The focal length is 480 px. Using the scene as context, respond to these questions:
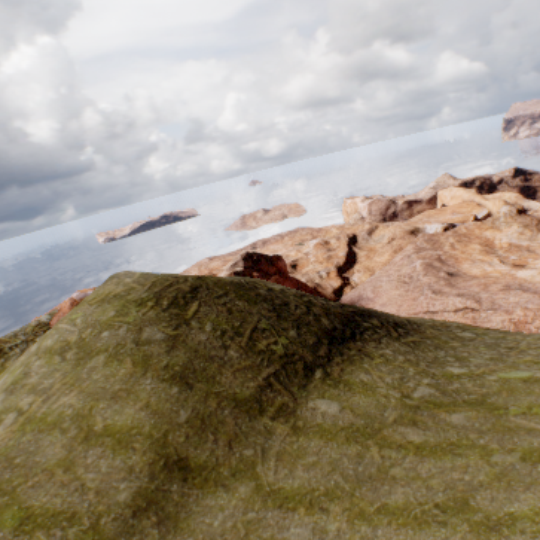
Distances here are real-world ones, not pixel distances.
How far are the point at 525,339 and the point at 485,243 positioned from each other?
89.9ft

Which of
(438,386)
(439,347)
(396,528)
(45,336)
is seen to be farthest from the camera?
(439,347)

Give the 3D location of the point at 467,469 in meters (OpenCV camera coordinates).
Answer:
(5.47, 5.51, 12.76)

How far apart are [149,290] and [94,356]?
13.6 ft

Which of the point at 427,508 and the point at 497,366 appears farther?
the point at 497,366

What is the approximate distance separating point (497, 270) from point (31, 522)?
133 feet

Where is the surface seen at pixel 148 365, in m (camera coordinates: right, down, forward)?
(-4.49, 3.59, 18.40)

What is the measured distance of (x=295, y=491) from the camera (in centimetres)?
1341

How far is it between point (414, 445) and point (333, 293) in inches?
1528

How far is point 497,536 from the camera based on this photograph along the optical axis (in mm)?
10050

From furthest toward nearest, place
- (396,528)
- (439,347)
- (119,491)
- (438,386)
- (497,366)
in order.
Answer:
(439,347), (497,366), (438,386), (119,491), (396,528)

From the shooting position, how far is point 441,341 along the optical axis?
25.6 meters

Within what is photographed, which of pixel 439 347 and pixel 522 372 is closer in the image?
pixel 522 372

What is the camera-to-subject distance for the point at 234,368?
18.5 m

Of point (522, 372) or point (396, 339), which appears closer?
point (522, 372)

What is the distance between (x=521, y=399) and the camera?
16290mm

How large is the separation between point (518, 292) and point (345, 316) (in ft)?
55.3

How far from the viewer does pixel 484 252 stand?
47.8m

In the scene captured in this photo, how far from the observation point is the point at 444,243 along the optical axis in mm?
51934

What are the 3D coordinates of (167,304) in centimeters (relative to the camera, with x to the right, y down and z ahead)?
(-441, 153, 2140)

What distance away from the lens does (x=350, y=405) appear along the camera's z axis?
1707 cm

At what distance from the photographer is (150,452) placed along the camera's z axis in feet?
49.3

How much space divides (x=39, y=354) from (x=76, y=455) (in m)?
7.39
